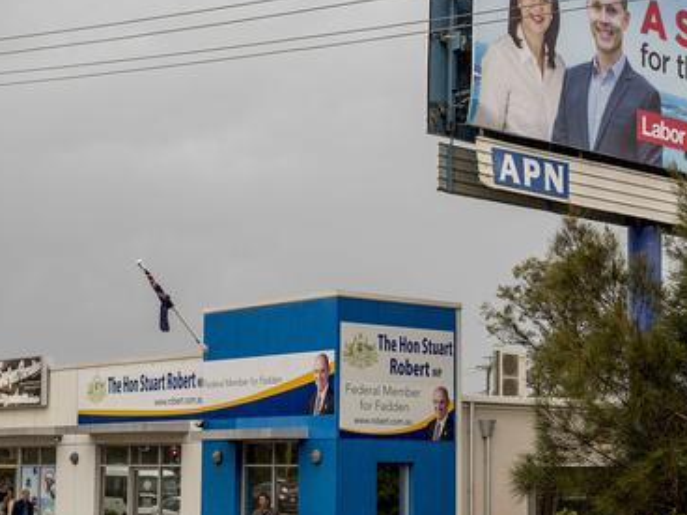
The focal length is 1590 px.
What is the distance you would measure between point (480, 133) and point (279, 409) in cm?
618

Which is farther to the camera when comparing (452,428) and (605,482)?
(452,428)

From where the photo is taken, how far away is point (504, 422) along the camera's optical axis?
98.9 ft

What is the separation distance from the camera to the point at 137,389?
33.2m

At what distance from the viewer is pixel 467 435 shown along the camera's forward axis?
96.6ft

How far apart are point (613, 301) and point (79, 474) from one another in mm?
16333

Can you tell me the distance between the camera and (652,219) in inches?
1225

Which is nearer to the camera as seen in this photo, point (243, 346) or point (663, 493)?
point (663, 493)

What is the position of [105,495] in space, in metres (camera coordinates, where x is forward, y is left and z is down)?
(34.35, 5.10, 5.10)

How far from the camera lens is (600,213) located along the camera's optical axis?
102 feet

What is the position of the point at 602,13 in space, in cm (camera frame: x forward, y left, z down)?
(3091, -506, -477)

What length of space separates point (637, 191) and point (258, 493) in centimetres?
939

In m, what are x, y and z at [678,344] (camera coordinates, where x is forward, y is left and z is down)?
(21.06, -4.45, 1.15)

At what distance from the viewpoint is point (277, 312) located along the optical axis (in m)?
29.4

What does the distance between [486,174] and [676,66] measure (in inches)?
259

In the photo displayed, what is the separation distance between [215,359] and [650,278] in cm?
1088

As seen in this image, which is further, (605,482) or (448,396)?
(448,396)

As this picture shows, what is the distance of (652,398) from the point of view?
20.8 meters

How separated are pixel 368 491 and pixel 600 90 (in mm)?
9054

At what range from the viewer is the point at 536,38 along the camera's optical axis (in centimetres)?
2960

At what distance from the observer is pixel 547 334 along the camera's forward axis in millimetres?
22020
